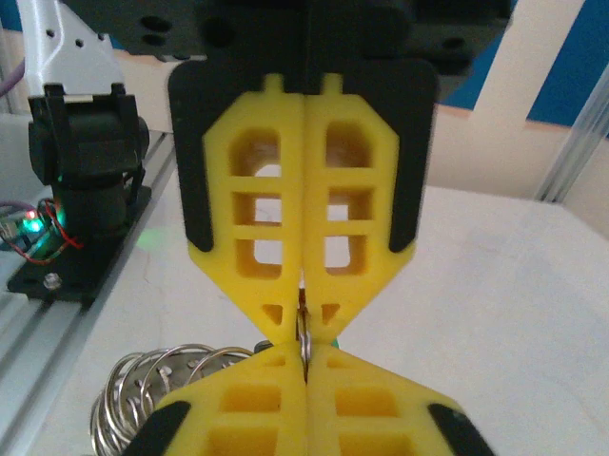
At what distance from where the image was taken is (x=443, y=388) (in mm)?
305

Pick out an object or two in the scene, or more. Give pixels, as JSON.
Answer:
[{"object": "keyring", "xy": [304, 347]}]

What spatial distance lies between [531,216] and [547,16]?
1.053 ft

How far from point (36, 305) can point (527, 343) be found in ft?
1.474

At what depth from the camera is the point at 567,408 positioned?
12.22 inches

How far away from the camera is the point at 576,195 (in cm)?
71.9

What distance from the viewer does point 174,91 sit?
0.234 ft

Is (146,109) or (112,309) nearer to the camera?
(112,309)

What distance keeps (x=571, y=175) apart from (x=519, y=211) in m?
0.186

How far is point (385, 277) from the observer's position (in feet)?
0.282

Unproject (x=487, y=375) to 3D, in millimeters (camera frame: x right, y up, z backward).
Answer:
(162, -129, -324)

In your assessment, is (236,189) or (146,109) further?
(146,109)

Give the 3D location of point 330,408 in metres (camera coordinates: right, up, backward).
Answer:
(0.005, -0.030, -0.063)

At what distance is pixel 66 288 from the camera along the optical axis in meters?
0.312

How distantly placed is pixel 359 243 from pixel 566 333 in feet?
1.367

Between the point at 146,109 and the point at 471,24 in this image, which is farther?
the point at 146,109

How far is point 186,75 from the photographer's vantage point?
0.231 ft

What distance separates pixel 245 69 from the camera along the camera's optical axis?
0.232 feet
